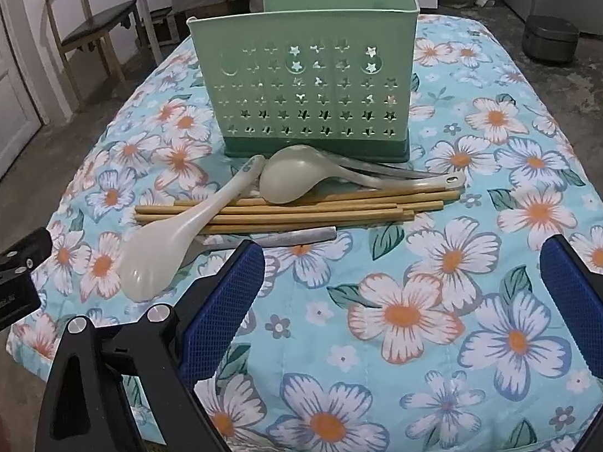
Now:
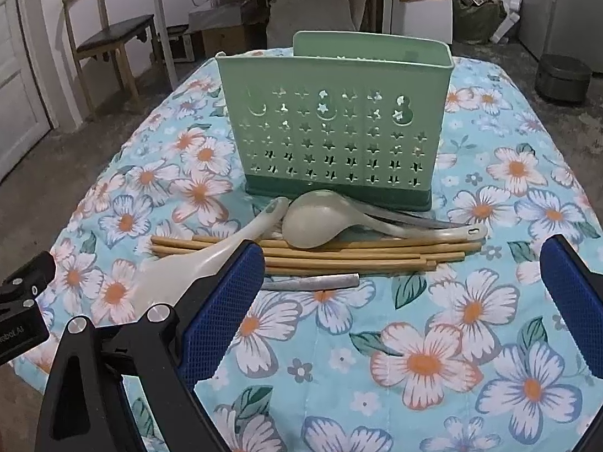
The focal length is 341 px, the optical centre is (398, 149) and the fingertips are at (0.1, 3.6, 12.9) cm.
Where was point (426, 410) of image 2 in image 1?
[406, 364]
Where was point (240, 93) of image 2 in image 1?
[212, 55]
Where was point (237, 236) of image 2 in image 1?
[216, 196]
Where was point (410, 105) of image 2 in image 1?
[378, 52]
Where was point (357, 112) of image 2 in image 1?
[327, 63]
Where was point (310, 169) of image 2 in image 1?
[285, 126]
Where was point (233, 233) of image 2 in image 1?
[212, 195]
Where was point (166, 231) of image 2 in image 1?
[149, 199]
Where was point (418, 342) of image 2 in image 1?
[396, 292]
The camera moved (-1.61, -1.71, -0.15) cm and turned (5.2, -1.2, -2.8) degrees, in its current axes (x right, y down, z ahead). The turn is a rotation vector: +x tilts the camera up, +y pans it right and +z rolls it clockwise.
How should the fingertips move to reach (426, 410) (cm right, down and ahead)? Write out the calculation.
Same point in image 1: (406, 364)
Lens distortion: too large to triangulate
Depth by eye ~ 16.6 cm
Right of the camera ~ 1.8 cm
Down from the camera ~ 16.4 cm
Offset = (right, down, depth) - fingertips = (1.8, 16.4, 16.6) - (0.1, 3.6, 12.9) = (1.7, 12.8, 3.7) cm
Between the fingers? no
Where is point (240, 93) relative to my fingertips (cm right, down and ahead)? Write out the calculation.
Same point in image 1: (212, 55)
Lens distortion: too large to triangulate
Depth by eye ~ 25.7 cm
Right of the camera ~ -13.0 cm
Down from the camera ~ -4.6 cm
Offset = (right, down, depth) - fingertips = (-13.0, -4.6, 25.7) - (0.1, 3.6, 12.9) = (-13.1, -8.2, 12.8) cm
Between the fingers? no
